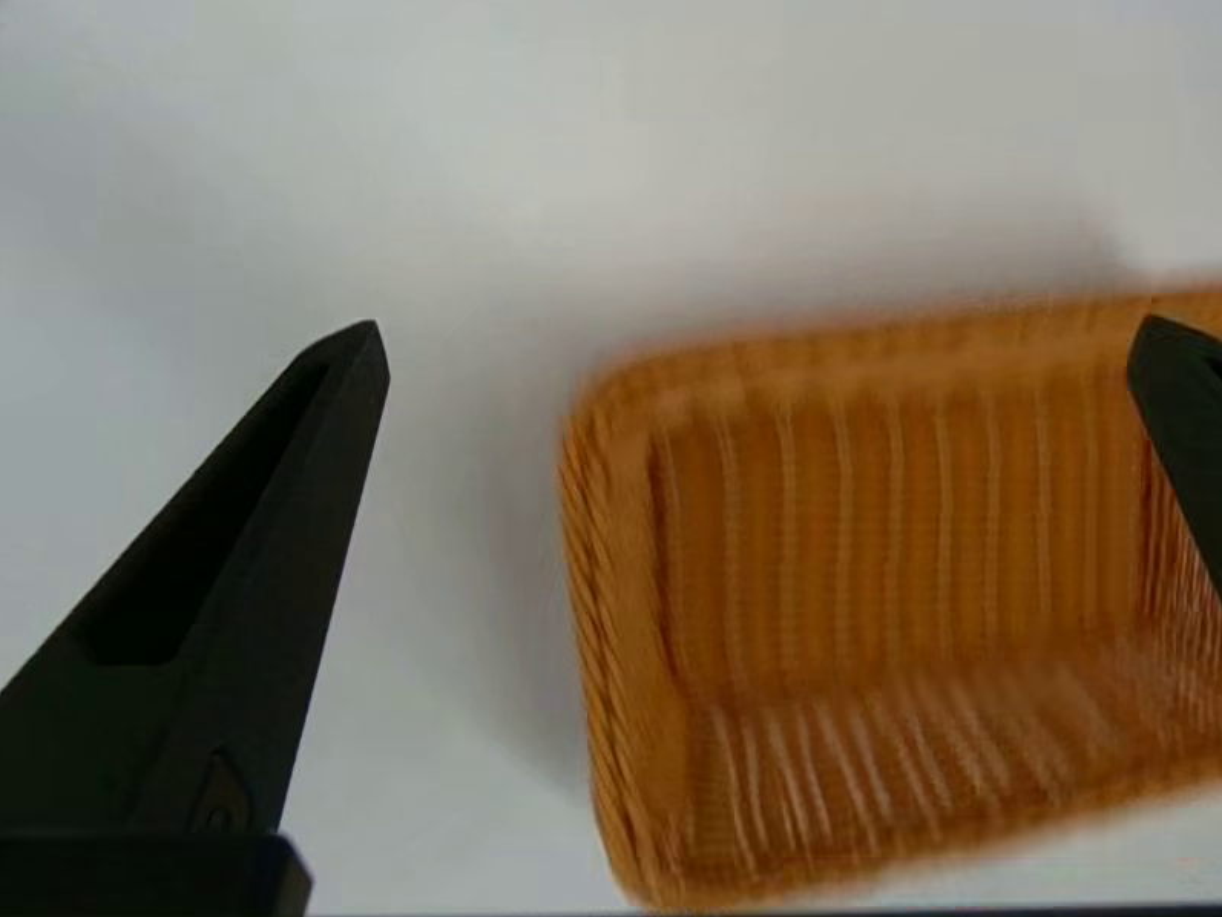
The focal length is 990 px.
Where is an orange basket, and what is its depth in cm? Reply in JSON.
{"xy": [913, 664], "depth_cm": 43.5}
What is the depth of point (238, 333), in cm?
35.8
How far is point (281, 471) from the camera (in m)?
0.092
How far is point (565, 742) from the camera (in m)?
0.410
